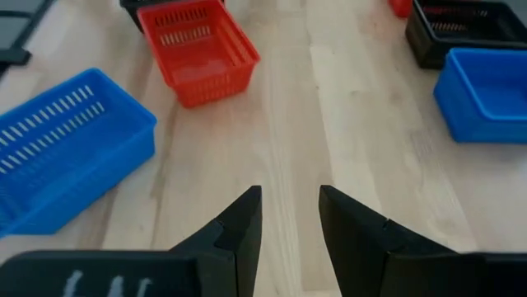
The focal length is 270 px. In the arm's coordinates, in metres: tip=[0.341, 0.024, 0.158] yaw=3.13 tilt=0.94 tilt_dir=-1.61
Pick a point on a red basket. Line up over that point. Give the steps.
Red basket: pixel (207, 57)
Going straight down, the gripper lands at: (270, 267)
Offset right in the picture ≈ -0.090 m
Offset up in the picture ≈ 0.281 m
Picture right, in the arm's axes = (cos(yaw), sin(yaw)) = (cos(3.13), sin(3.13)) = (-1.000, 0.012)
Picture up, in the arm's axes = (-sin(yaw), cos(yaw)) = (-0.012, -1.000)
Move = offset right × picture right + offset up × picture up = -0.090 × (-1.000, 0.012) + 0.281 × (-0.012, -1.000) = (0.087, -0.282) m
Target = tip + move = (0.341, 0.024) + (0.087, -0.282) = (0.428, -0.258) m
Length of the move = √(0.087² + (-0.282)²) = 0.295 m
Lined up to begin with (within 0.02 m)? 0.295 ≥ 0.02, so no
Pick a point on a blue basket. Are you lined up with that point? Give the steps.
Blue basket: pixel (77, 134)
Going straight down, the gripper lands at: (270, 267)
Offset right in the picture ≈ -0.222 m
Offset up in the picture ≈ 0.136 m
Picture right, in the arm's axes = (cos(yaw), sin(yaw)) = (cos(3.13), sin(3.13)) = (-1.000, 0.012)
Picture up, in the arm's axes = (-sin(yaw), cos(yaw)) = (-0.012, -1.000)
Move = offset right × picture right + offset up × picture up = -0.222 × (-1.000, 0.012) + 0.136 × (-0.012, -1.000) = (0.220, -0.139) m
Target = tip + move = (0.341, 0.024) + (0.220, -0.139) = (0.561, -0.115) m
Length of the move = √(0.220² + (-0.139)²) = 0.260 m
Lined up (within 0.02 m)? 0.260 ≥ 0.02, so no
